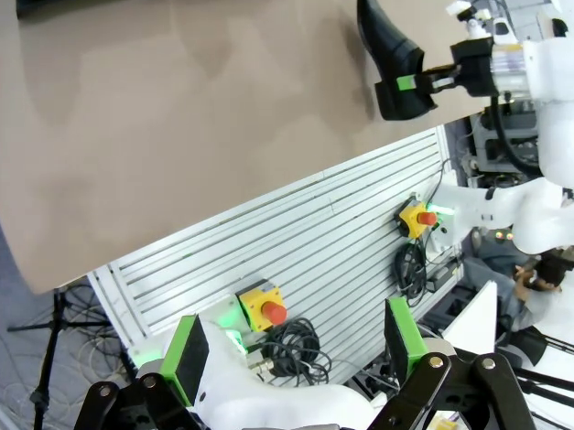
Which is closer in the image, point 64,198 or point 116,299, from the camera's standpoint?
point 64,198

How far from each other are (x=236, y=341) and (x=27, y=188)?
0.452 m

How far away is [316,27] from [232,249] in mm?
449

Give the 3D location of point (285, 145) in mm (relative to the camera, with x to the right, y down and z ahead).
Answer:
(-3, -111, 526)

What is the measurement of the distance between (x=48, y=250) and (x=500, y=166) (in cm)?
279.6

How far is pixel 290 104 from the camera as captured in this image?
1.717 feet

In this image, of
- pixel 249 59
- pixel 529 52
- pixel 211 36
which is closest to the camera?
pixel 529 52

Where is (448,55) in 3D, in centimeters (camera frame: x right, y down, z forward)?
(43.8, -43.9, 76.3)

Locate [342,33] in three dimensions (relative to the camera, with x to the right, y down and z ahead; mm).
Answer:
(106, -348, 566)

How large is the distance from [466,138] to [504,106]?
46.7 centimetres

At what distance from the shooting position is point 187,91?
1.418 ft

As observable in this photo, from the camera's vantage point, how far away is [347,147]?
596mm

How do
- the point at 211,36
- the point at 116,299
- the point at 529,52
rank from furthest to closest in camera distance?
the point at 116,299, the point at 211,36, the point at 529,52

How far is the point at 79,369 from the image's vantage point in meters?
1.097

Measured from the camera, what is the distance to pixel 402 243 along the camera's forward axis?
91.8 cm

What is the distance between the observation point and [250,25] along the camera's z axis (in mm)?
468

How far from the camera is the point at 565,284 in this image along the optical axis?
88.45 inches

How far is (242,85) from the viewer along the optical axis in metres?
0.475

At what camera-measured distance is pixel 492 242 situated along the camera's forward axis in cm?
254.8

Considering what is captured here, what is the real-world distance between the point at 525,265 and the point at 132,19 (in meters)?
2.833

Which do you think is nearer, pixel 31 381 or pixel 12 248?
pixel 12 248

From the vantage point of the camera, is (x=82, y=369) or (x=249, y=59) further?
(x=82, y=369)

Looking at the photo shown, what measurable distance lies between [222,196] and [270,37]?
0.892 feet
